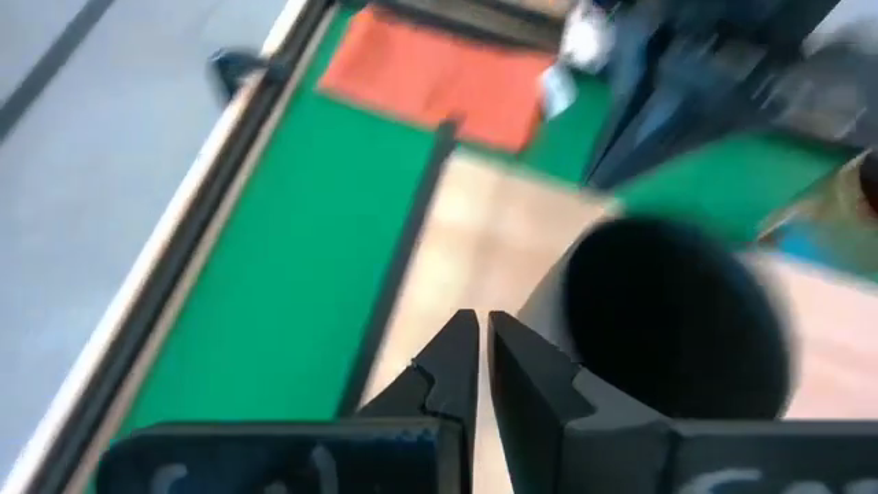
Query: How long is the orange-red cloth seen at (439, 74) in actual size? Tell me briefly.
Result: The real-world length of the orange-red cloth seen at (439, 74) comes to approximately 230 mm.
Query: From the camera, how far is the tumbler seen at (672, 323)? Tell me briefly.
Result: Relative to the camera, the tumbler seen at (672, 323) sits at a depth of 160 mm.
